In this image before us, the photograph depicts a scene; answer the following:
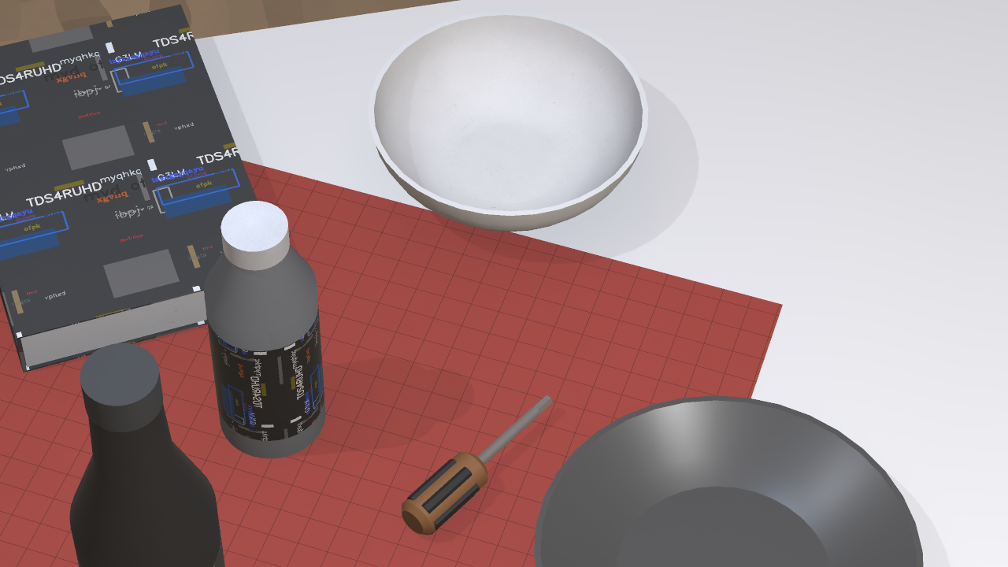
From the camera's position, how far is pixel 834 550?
3.779ft

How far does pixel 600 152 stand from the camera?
1302mm

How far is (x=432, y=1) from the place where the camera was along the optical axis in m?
2.268

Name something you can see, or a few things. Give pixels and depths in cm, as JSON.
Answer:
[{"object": "bottle", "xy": [264, 335], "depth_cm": 111.2}, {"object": "screwdriver", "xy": [458, 480], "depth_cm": 115.5}]

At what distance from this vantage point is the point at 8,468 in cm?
118.0

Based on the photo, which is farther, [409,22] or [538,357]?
[409,22]

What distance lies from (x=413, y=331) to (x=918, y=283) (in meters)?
0.263

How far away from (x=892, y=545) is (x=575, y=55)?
1.106ft

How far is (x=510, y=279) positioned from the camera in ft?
4.134

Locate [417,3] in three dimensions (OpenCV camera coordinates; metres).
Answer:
(-0.080, -0.260, 2.266)

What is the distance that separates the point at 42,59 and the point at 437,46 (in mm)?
213

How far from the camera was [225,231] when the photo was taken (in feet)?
3.575

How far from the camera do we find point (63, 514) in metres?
1.164

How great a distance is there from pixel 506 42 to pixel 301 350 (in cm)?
27.1

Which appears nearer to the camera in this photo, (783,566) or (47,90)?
(783,566)

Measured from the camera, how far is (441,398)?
47.69 inches

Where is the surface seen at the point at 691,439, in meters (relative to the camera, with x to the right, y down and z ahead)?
(0.091, 0.075, 1.180)

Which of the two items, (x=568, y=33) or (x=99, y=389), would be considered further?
(x=568, y=33)
